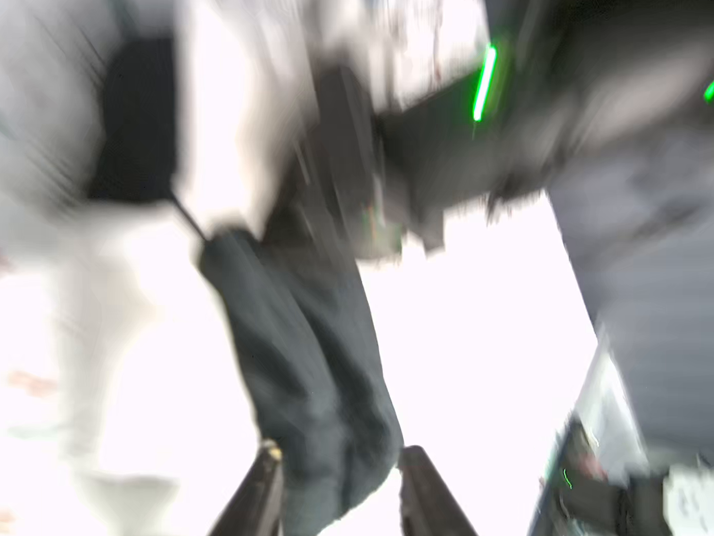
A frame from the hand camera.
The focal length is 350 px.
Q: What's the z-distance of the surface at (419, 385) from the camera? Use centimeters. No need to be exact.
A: 32 centimeters.
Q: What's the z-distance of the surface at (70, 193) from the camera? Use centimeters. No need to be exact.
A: 17 centimeters.
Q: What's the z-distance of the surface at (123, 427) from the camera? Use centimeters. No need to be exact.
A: 17 centimeters.
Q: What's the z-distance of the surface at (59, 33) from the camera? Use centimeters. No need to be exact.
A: 17 centimeters.
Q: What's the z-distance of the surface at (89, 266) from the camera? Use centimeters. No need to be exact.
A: 17 centimeters.
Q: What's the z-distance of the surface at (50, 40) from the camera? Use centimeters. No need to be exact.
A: 17 centimeters.
